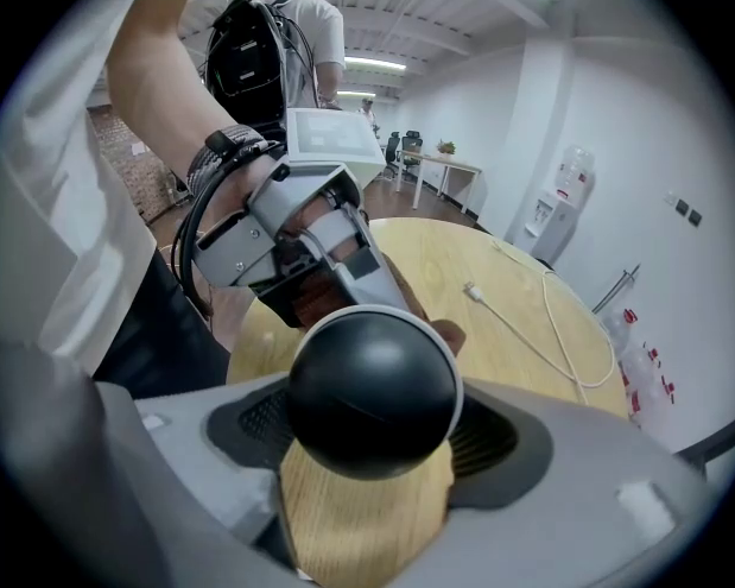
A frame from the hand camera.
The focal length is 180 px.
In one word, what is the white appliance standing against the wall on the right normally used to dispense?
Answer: Water
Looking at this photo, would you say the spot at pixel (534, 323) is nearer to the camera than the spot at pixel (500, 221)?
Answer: yes
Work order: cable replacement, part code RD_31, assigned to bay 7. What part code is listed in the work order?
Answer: The part code listed is RD_31.
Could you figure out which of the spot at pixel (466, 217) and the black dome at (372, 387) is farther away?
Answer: the spot at pixel (466, 217)
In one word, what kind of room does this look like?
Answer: Office
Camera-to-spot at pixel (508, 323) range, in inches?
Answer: ~7.4 inches
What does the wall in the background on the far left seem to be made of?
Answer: Reddish-brown brick
